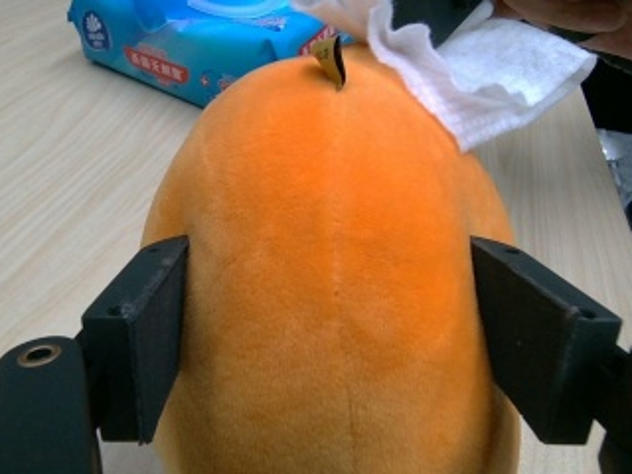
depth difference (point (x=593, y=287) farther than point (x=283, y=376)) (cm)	14.9
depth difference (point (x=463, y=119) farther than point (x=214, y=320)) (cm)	2.5
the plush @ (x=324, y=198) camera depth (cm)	7.8
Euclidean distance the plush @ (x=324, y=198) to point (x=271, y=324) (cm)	2.4
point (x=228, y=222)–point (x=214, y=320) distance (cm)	1.8
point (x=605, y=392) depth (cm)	6.4
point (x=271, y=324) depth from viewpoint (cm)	7.1
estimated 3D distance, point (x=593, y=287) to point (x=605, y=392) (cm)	17.8
